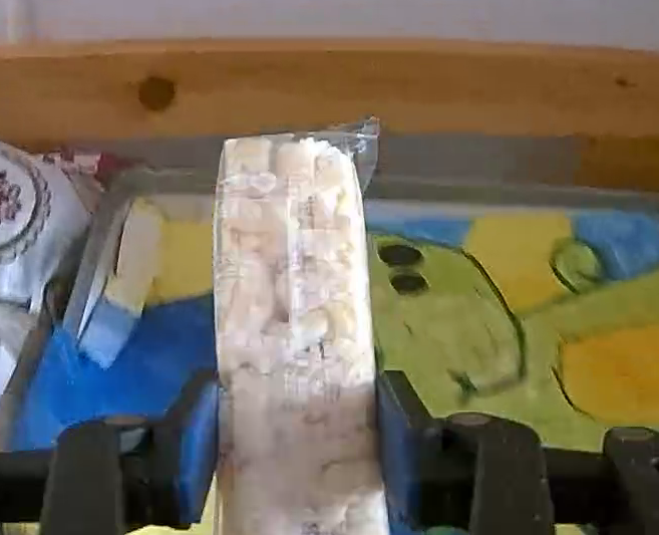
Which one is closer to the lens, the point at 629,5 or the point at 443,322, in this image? point at 443,322
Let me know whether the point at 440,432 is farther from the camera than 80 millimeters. yes
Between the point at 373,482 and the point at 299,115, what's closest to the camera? point at 373,482
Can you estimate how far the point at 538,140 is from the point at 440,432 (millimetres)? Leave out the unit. 367
